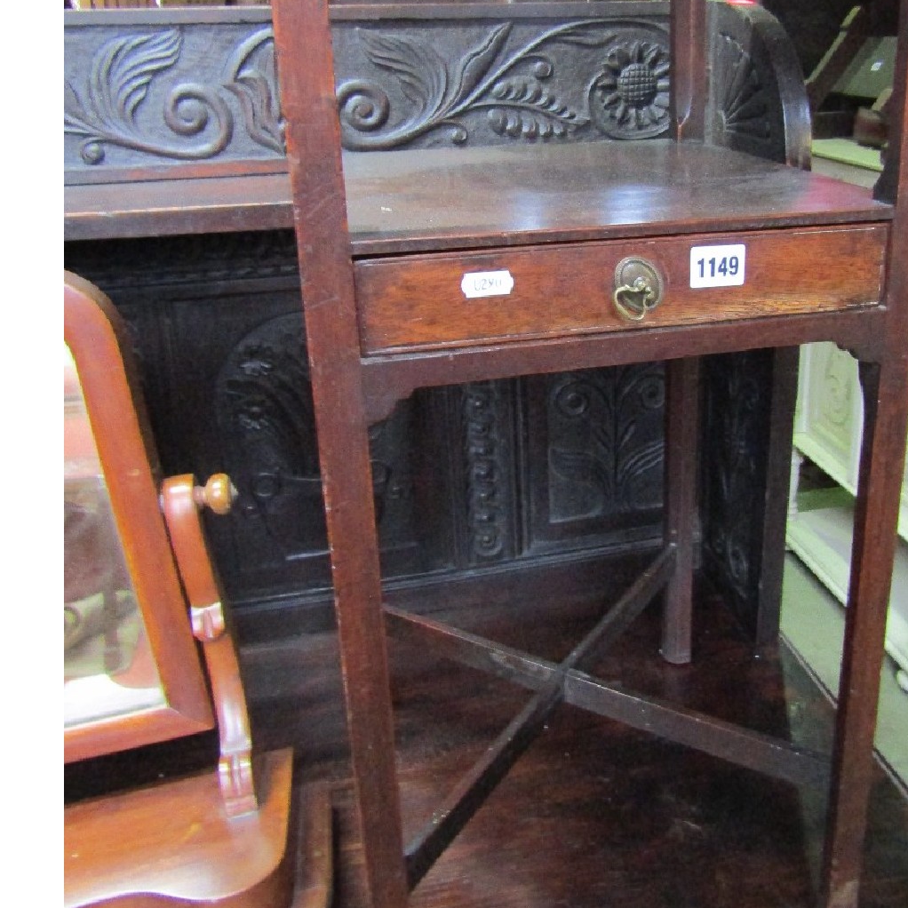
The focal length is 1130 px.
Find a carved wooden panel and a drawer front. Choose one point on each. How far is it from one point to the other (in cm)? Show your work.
Carved wooden panel: at (409, 85), depth ≈ 107.2 cm
Drawer front: at (594, 280), depth ≈ 70.7 cm
Gap in the image plane ≈ 26.7 cm
Depth gap = 107.2 − 70.7 = 36.5 cm
Straight-line distance = √(gap in the image plane² + depth gap²) = √(26.7² + 36.5²) = 45.2 cm
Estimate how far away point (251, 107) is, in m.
1.02
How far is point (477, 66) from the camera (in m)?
1.08
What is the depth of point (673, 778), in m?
1.04
